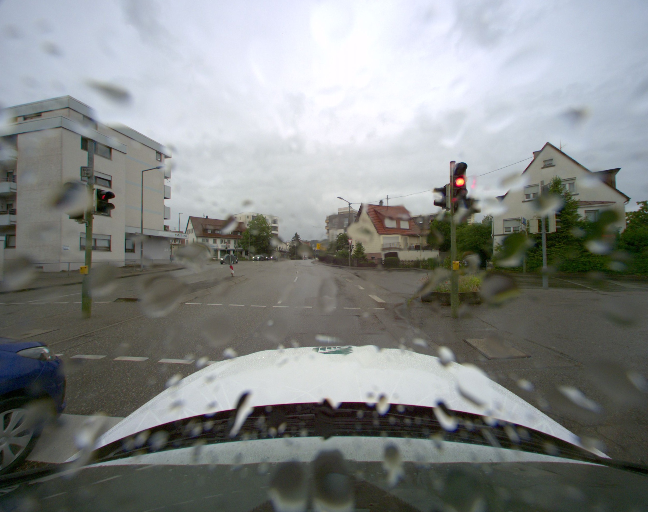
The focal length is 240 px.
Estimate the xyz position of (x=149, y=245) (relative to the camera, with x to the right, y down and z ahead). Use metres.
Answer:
(-21.71, -1.04, 29.37)

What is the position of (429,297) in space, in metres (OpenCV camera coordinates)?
(2.97, 1.25, 7.13)

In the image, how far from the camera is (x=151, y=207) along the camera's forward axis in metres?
29.8

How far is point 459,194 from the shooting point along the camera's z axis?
5301 millimetres

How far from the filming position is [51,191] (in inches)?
796

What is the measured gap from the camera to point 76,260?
20.9 metres

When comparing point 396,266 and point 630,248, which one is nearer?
point 630,248

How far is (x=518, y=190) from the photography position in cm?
2233

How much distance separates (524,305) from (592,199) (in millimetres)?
21280

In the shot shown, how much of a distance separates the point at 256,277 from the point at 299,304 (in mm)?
8480

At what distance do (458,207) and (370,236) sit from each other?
97.1 feet

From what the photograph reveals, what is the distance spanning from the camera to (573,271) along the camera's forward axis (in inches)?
698

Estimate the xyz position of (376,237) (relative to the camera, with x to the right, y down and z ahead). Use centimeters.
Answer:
(659, -238, 3354)

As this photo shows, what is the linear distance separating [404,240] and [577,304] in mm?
28843

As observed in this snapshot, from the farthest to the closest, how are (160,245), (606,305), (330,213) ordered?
(330,213), (160,245), (606,305)

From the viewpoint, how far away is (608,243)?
16841mm

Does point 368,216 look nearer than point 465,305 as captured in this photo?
No

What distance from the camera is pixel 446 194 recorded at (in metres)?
5.74

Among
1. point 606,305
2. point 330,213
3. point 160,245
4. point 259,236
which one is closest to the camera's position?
point 606,305

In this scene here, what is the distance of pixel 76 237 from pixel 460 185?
2921 cm

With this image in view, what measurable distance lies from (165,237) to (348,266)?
2410 centimetres

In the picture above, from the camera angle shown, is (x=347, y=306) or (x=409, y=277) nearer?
(x=347, y=306)

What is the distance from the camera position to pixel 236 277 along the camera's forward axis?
14.6m
